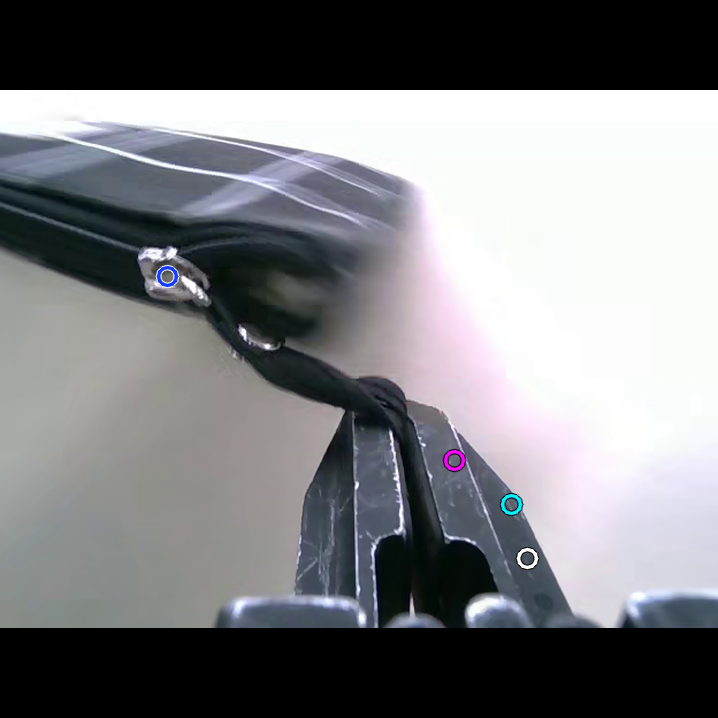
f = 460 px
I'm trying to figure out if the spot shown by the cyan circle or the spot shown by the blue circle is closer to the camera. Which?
spot shown by the cyan circle
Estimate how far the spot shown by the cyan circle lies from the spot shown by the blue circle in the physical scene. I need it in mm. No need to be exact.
74
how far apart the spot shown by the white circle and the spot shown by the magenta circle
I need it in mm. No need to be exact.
16
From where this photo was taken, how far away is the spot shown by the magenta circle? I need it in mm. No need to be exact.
69
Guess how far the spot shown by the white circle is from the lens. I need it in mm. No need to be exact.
58
